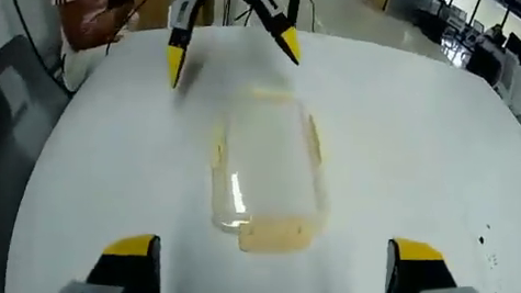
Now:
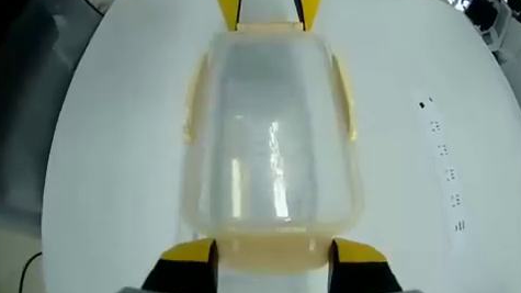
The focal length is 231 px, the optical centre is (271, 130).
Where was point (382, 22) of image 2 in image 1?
[427, 122]
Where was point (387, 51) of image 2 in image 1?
[441, 168]
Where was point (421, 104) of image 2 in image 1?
[479, 237]
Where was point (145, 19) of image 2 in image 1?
[111, 120]
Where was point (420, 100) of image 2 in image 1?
[478, 231]
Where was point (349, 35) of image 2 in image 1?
[397, 155]
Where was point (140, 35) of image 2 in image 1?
[101, 150]
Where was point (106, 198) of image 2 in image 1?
out of view
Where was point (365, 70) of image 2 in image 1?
[423, 212]
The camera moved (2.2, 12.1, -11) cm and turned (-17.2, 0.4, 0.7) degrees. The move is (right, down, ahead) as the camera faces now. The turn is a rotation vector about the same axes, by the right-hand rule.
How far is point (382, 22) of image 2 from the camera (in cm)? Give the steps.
Match in image 1: (427, 122)
Lens distortion: too large to triangulate
Estimated depth ≈ 42.2 cm
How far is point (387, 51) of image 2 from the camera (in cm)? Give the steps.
Match in image 1: (441, 168)
Lens distortion: too large to triangulate
Estimated depth ≈ 37.7 cm
